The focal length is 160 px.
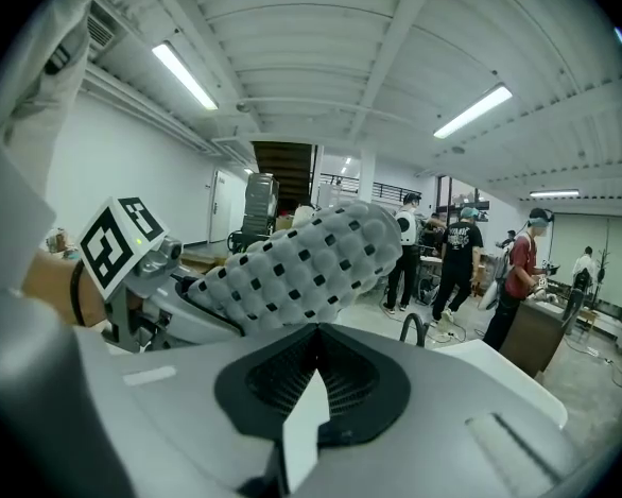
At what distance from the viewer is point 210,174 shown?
3.50m

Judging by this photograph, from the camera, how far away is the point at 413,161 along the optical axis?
2539mm

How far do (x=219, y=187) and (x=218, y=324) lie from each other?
4.89m

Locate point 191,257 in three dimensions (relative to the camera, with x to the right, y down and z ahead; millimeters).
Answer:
(-2360, 179, 2781)

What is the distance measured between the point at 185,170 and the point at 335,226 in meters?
3.97

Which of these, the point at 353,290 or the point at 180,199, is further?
the point at 180,199

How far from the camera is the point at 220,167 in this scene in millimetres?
3794

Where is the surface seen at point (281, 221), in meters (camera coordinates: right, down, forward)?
(-0.503, -0.473, 2.705)

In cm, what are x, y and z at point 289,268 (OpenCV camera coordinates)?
(-2.0, 1.7, 14.5)

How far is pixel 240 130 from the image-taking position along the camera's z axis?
8.363 ft

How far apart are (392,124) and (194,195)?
13.564ft

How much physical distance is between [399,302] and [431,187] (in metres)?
6.38

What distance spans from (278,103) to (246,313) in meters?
2.75

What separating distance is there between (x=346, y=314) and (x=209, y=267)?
2503 mm

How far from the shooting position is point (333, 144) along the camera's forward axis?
8.339 ft

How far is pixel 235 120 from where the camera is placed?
2228mm

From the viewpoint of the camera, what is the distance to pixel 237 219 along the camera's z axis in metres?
5.29

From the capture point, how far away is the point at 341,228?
0.14m

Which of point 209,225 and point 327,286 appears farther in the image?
point 209,225

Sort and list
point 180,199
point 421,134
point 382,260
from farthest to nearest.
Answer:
point 180,199
point 421,134
point 382,260

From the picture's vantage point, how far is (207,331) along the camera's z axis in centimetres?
12.8

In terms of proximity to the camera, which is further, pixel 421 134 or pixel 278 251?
pixel 421 134

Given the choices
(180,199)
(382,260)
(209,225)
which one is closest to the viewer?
(382,260)
